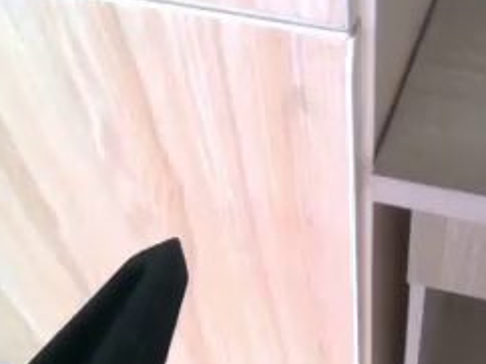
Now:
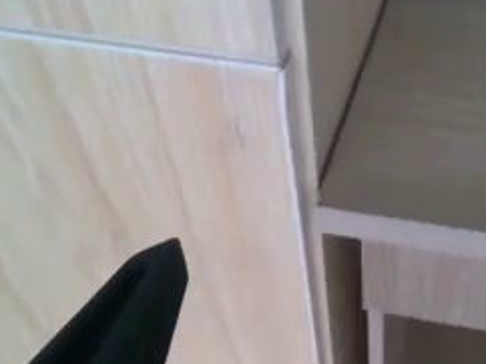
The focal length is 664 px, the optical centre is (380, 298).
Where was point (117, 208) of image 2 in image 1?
[176, 170]
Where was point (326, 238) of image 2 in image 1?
[376, 206]
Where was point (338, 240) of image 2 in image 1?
[388, 209]
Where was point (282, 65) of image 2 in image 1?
[351, 33]
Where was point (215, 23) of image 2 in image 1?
out of view
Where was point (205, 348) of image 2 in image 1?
[248, 317]
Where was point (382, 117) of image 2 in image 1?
[437, 93]
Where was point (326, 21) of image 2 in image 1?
out of view
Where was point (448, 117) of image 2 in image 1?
out of view
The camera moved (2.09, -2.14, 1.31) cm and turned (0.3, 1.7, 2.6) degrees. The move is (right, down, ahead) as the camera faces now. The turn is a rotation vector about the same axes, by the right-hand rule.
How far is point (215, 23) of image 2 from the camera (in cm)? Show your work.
Match in image 1: out of view, so can't triangulate
Estimated depth ≈ 35.8 cm
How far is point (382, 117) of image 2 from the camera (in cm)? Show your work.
Match in image 1: (437, 93)
Lens distortion: small
Without the rotation = (437, 93) rotated by (-0.3, -1.7, -2.6) degrees = (408, 95)
Disparity in x = 408 - 382 = 26 px
Pixels from centre = 408 - 380 = 28 px
Depth = (focal length × move right - pixels from centre × move ahead) / disparity = (664 × 2.09 - 28 × 1.31) / 26 = (1387.76 - 36.68) / 26 = 1351.08 / 26 = 52.0 cm
